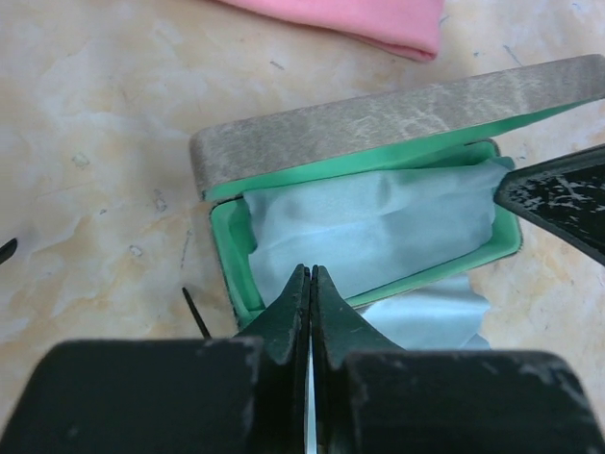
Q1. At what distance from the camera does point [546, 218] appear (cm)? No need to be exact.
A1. Looks like 14 cm.

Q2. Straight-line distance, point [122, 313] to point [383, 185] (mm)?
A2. Somewhere around 133 mm.

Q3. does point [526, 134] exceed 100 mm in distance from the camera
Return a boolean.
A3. true

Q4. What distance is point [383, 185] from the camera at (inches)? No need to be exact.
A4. 7 in, roughly.

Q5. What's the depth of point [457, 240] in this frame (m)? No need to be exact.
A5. 0.21 m or so.

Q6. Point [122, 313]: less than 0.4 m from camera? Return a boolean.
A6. true

